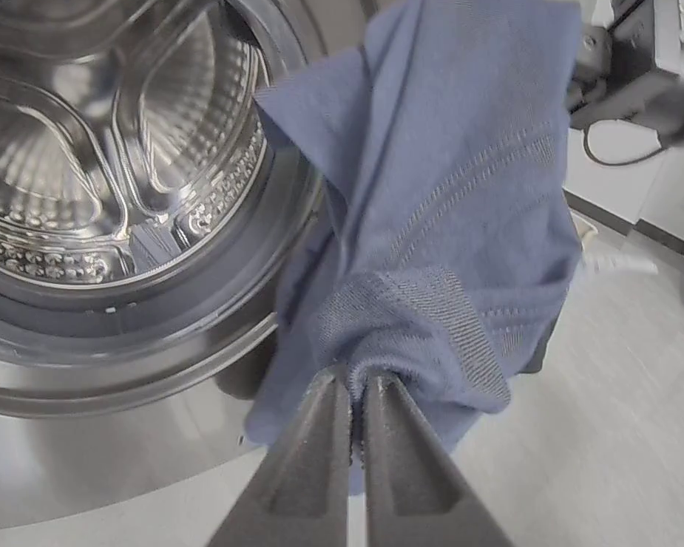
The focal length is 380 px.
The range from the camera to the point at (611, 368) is 37.2 inches.
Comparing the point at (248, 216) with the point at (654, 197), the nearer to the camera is the point at (248, 216).
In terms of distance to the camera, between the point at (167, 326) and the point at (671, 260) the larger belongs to the point at (671, 260).
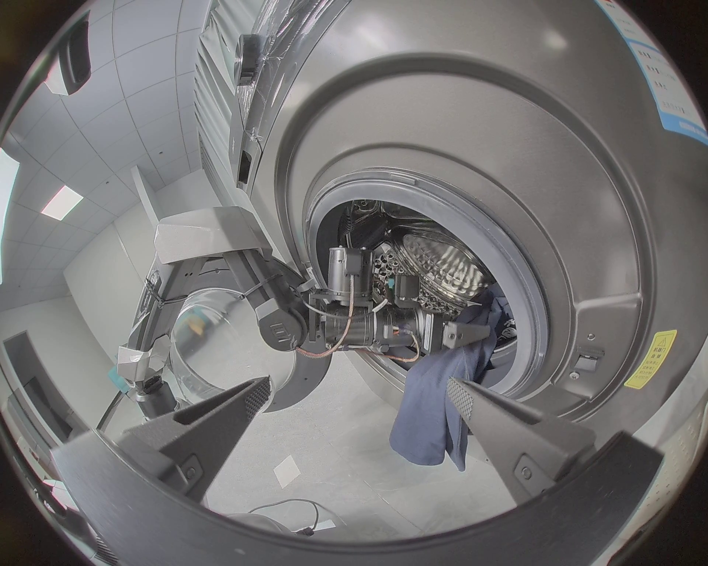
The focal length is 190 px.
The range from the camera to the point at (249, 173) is 10.8 inches.
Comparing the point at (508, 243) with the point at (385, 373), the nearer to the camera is the point at (508, 243).
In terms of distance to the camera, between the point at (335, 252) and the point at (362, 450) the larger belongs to the point at (362, 450).
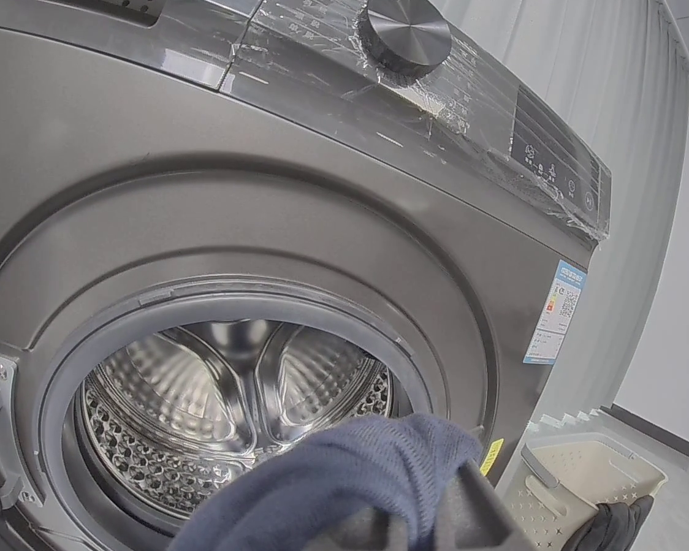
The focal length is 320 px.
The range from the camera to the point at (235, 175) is 6.7 inches.
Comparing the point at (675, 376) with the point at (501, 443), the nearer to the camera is the point at (501, 443).
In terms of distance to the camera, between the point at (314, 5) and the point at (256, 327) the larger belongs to the point at (256, 327).
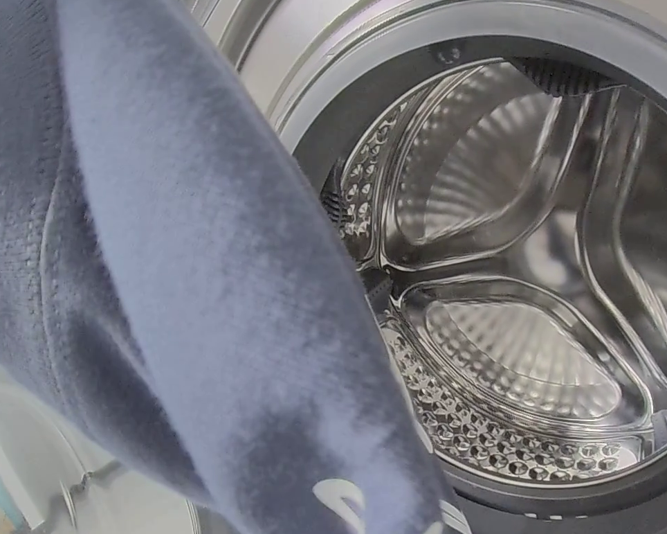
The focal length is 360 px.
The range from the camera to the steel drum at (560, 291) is 14.6 inches.
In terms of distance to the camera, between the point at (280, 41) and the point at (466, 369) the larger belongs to the point at (466, 369).
